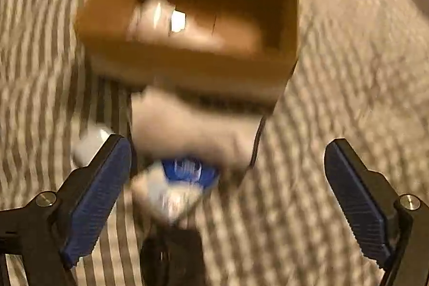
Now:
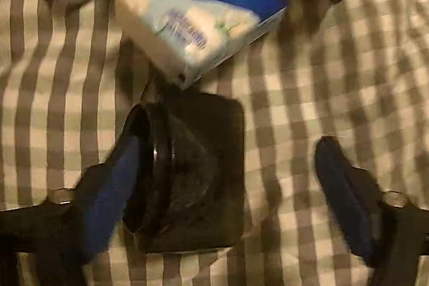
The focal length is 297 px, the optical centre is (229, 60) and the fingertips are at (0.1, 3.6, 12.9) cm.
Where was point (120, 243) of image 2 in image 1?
out of view
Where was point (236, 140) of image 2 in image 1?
[198, 248]
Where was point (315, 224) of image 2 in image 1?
out of view
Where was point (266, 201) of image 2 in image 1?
[219, 275]
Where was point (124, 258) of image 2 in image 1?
out of view
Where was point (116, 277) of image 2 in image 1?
out of view
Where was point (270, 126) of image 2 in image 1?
[217, 238]
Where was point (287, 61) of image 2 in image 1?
[225, 202]
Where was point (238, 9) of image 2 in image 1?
[192, 187]
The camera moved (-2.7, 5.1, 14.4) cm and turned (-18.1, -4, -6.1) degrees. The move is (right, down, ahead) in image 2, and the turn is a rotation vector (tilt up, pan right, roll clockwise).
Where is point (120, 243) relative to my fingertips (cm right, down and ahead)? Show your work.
Same point in image 1: out of view, so can't triangulate
Depth ≈ 11.8 cm
Right of the camera ≈ -5.3 cm
Down from the camera ≈ 9.0 cm
From the fingertips = (right, down, depth) − fingertips = (-5.3, 9.0, 11.8) − (0.1, 3.6, 12.9) = (-5.4, 5.4, -1.1) cm
Between the fingers? no
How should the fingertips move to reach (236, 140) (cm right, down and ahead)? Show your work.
Same point in image 1: (198, 248)
Lens distortion: too large to triangulate
Depth ≈ 12.3 cm
Right of the camera = (x − centre x) × depth ÷ focal length = (236 − 229) × 12.3 ÷ 297 = 0.3 cm
Down from the camera = (y − centre y) × depth ÷ focal length = (140 − 60) × 12.3 ÷ 297 = 3.3 cm
From the fingertips = (right, down, depth) − fingertips = (0.3, 3.3, 12.3) − (0.1, 3.6, 12.9) = (0.2, -0.3, -0.6) cm
Between the fingers? yes
